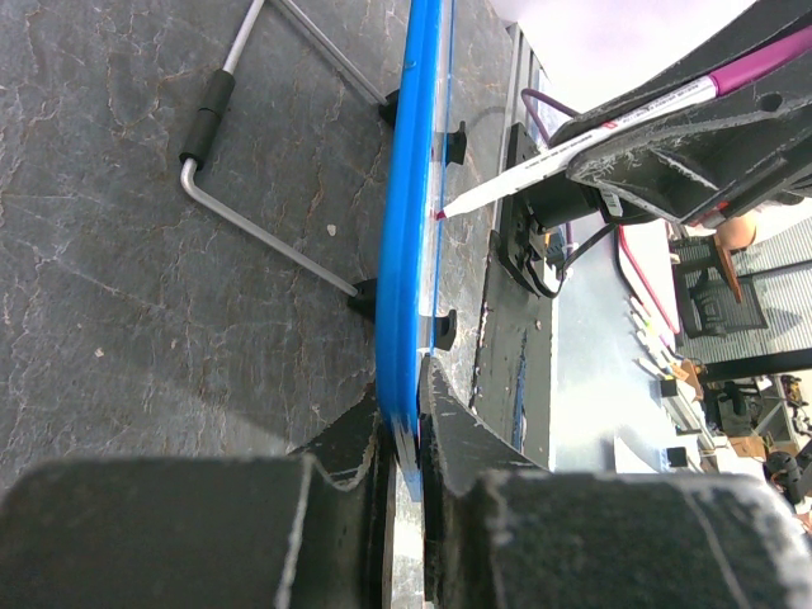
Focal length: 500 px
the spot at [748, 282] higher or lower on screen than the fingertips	higher
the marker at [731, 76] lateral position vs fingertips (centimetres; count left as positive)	-13.5
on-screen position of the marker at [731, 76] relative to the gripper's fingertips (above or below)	above
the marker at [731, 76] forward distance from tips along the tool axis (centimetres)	12.2
